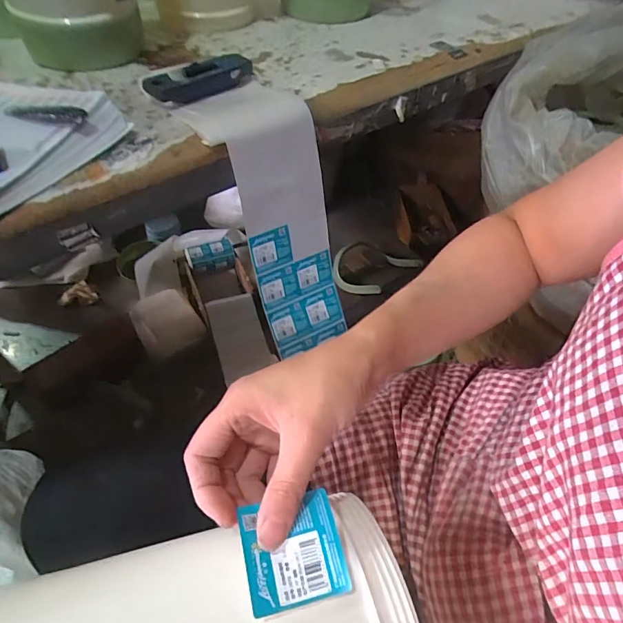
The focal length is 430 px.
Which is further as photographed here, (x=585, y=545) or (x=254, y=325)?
(x=254, y=325)

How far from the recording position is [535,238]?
0.349m

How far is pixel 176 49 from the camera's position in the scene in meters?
0.608

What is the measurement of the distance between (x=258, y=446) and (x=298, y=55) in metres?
0.556

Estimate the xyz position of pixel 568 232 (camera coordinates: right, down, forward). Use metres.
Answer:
(0.188, -0.058, 0.314)

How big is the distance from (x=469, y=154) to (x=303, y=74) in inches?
34.40

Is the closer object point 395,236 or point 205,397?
point 205,397

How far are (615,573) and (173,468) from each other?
0.287 m

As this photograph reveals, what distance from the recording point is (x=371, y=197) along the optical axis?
58.27 inches

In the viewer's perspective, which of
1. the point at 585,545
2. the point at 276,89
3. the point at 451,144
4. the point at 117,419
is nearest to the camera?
the point at 585,545

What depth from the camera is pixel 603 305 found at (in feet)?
0.790

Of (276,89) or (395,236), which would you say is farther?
(395,236)

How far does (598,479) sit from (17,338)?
1265 millimetres

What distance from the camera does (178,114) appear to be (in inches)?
18.91

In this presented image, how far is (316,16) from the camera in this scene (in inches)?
27.77

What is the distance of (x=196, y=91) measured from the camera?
0.508 meters

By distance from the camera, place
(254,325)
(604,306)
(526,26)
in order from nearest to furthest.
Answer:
1. (604,306)
2. (526,26)
3. (254,325)

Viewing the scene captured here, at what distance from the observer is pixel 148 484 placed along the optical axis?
329 mm

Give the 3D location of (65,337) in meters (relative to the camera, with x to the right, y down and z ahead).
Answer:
(-0.624, 0.066, 1.092)

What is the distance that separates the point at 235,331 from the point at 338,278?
0.305 metres

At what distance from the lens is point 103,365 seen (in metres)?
0.875

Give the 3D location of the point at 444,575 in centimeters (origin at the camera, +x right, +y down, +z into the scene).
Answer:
(9.3, 18.6, 30.2)

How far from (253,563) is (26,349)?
1.089 meters
